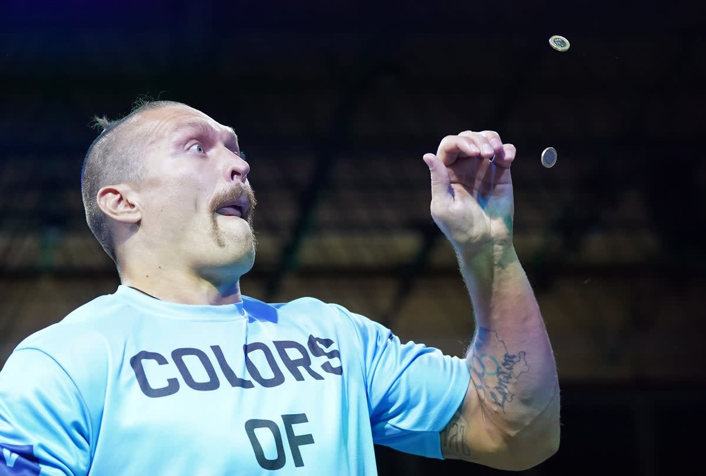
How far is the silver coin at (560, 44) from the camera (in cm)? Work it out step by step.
Edge pixels: (548, 43), (570, 43)
Actual size ≈ 2.7 cm
Size in pixels = 570 − 548 = 22 px
Focal length ≈ 3530 px
Distance from the camera = focal length × actual size / size in pixels = 3530 × 2.7 / 22 = 433.2 cm
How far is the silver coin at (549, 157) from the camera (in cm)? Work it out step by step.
Edge pixels: (549, 147), (549, 168)
Actual size ≈ 2.6 cm
Size in pixels = 168 − 147 = 21 px
Distance from the camera = focal length × actual size / size in pixels = 3530 × 2.6 / 21 = 437.0 cm
